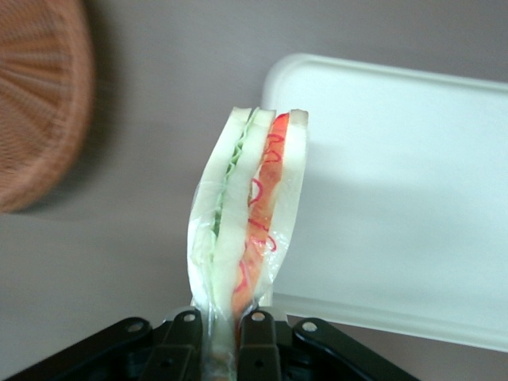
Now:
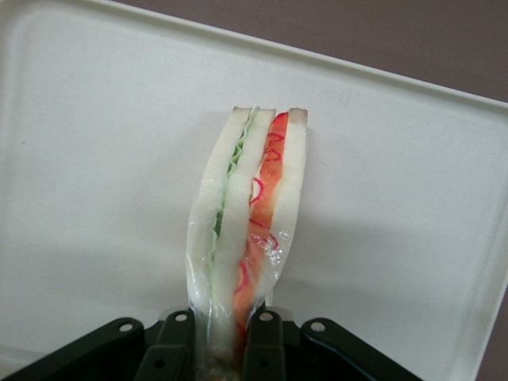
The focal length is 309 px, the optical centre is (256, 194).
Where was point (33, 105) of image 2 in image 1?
hidden
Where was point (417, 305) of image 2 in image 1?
out of view
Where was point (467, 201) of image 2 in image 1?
out of view
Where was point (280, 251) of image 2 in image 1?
moved
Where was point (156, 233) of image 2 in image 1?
[368, 215]
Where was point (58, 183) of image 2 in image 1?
[303, 184]
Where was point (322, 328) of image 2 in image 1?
on the gripper
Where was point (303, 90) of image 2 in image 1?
[484, 108]
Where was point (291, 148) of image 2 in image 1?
moved
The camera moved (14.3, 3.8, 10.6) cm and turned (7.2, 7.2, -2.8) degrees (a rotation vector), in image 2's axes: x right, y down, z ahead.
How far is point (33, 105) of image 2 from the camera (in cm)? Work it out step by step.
Match in image 1: hidden, so can't triangulate
Estimated depth ≈ 20.3 cm
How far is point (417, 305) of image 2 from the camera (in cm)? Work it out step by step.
Match in image 1: out of view, so can't triangulate
Estimated depth ≈ 23.1 cm
